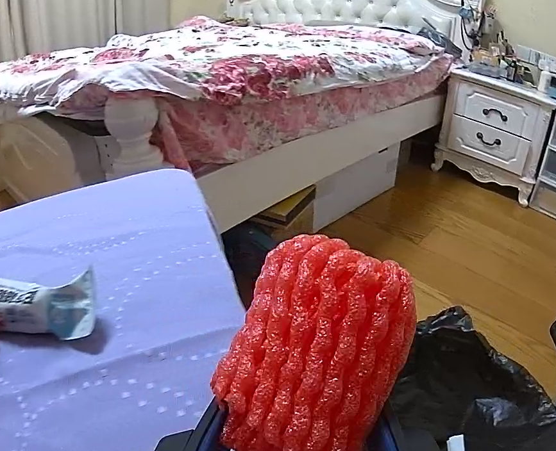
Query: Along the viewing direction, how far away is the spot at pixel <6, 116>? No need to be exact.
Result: About 111 cm
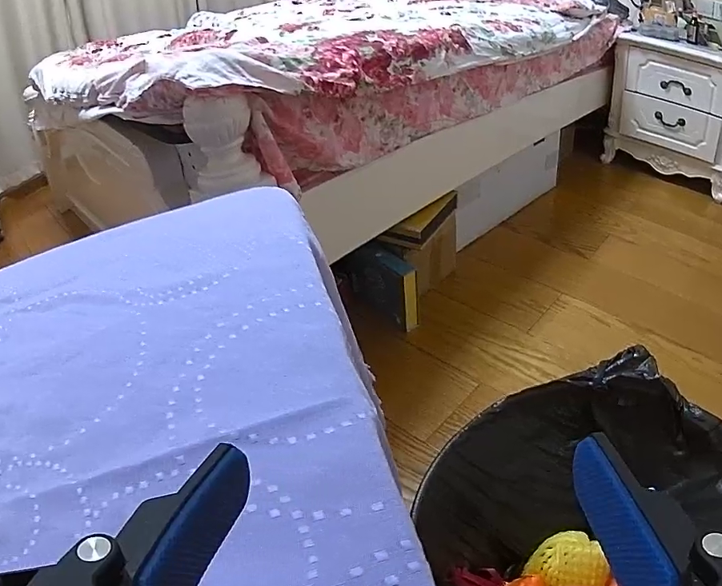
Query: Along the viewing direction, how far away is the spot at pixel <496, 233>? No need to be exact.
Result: About 140 cm
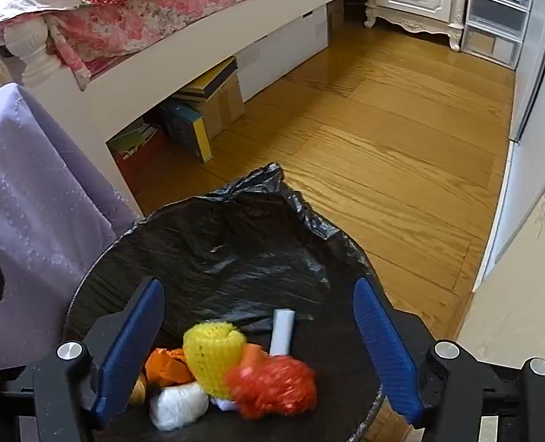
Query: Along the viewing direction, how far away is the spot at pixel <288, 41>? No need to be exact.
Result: About 122 cm
